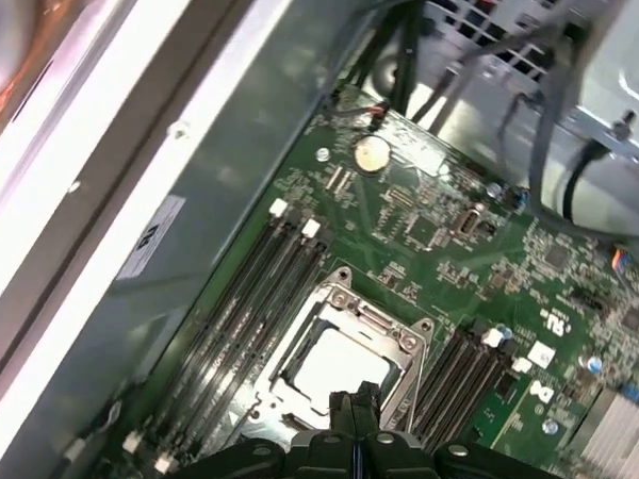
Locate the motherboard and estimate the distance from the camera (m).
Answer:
[435, 258], 0.244 m

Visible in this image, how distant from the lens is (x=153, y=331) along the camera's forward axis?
8.29 inches

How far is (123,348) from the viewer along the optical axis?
0.177 meters

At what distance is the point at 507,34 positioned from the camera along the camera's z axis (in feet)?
0.757

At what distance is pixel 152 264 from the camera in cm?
14.8

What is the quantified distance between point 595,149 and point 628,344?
0.118 m

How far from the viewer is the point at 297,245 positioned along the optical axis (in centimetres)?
23.9

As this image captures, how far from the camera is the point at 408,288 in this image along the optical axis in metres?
0.244

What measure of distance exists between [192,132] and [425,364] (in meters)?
0.197

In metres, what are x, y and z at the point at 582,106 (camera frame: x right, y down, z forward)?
(0.103, -0.052, 0.163)

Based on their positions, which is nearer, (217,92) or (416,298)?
(217,92)

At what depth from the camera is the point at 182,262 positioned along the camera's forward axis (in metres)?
0.182

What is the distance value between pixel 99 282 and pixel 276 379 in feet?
0.532

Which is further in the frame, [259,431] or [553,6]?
[259,431]

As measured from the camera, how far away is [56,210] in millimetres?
90

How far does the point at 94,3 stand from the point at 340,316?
242 millimetres

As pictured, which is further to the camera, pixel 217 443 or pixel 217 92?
pixel 217 443

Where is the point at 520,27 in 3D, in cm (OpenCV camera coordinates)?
(10.6, -11.2, 22.0)
